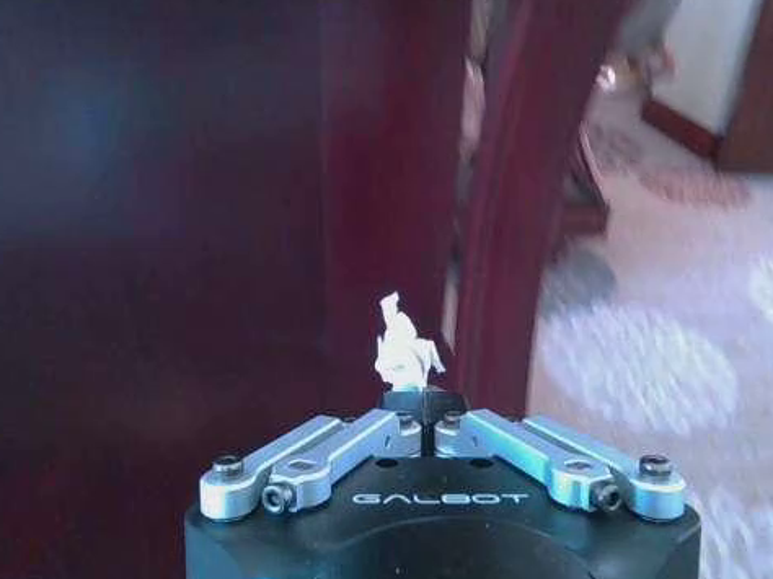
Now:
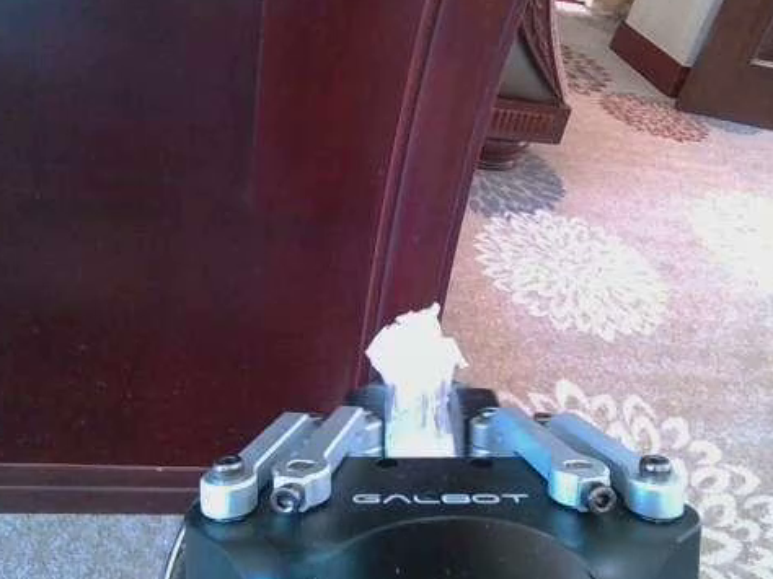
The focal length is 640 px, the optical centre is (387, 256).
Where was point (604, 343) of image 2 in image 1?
[681, 440]
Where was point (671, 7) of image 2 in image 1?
[693, 79]
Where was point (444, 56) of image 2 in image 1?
[497, 257]
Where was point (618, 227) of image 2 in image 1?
[676, 311]
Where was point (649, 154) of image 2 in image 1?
[696, 226]
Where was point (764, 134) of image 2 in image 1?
out of view
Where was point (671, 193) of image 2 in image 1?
[723, 266]
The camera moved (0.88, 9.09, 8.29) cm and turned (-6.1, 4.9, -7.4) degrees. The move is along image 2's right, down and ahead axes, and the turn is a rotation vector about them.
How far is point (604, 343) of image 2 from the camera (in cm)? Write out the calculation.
Match in image 1: (681, 440)
Lens distortion: small
Without the rotation = (681, 440) rotated by (6.1, -4.9, 7.4) degrees = (590, 394)
Shift in y = 394 − 343 = 51 px
Pixels from centre = 394 − 256 = 138 px
Depth = (focal length × move down − pixels from centre × move ahead) ÷ shift = (640 × 9.09 − 138 × 8.29) ÷ 51 = (5817.6 − 1144.02) ÷ 51 = 4673.58 ÷ 51 = 91.6 cm
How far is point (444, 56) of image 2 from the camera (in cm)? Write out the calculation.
Match in image 1: (497, 257)
Lens distortion: small
Without the rotation = (497, 257) rotated by (6.1, -4.9, 7.4) degrees = (445, 200)
Shift in y = 200 − 56 = 144 px
Pixels from centre = 200 − 256 = -56 px
Depth = (focal length × move down − pixels from centre × move ahead) ÷ shift = (640 × 9.09 − (-56) × 8.29) ÷ 144 = (5817.6 − (-464.24)) ÷ 144 = 6281.84 ÷ 144 = 43.6 cm
